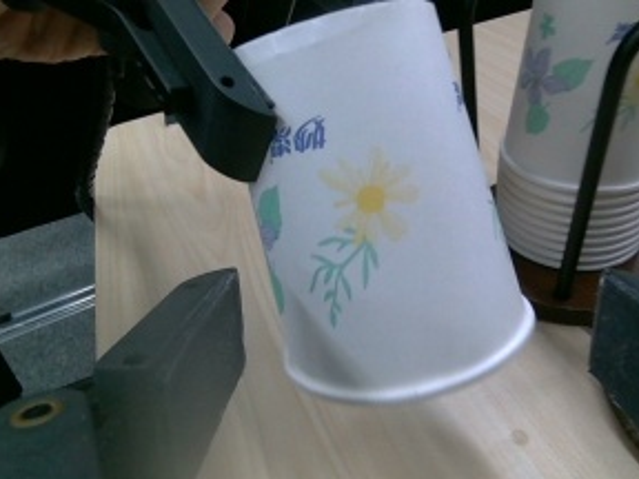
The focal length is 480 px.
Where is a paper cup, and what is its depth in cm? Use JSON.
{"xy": [404, 311], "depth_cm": 10.3}
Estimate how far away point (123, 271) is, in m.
0.282
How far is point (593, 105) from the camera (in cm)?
17.4
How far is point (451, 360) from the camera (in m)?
0.105
